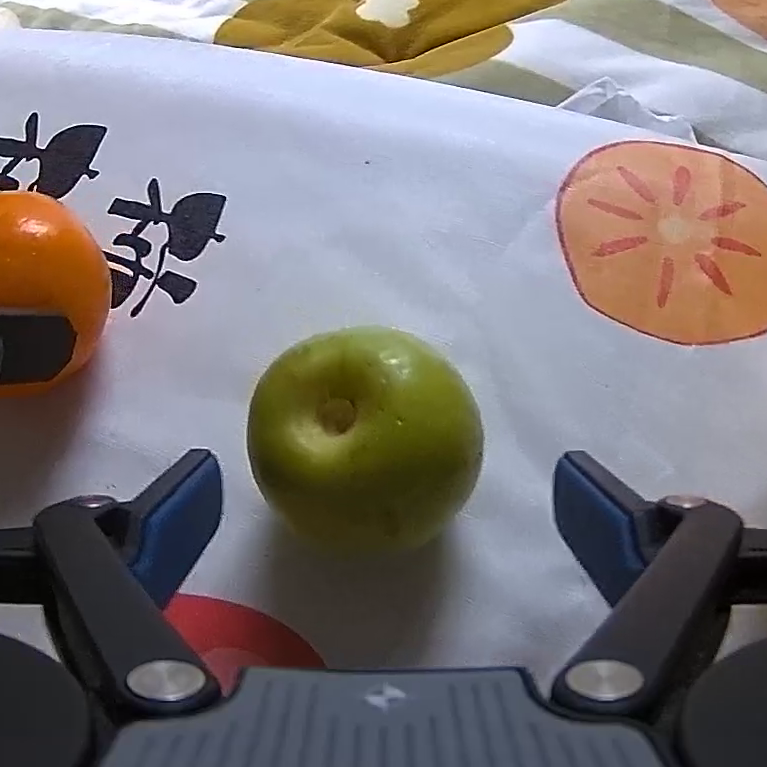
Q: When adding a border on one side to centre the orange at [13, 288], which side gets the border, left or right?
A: Left.
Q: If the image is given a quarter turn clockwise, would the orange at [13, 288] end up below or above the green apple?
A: Above.
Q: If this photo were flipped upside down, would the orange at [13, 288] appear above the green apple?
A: No.
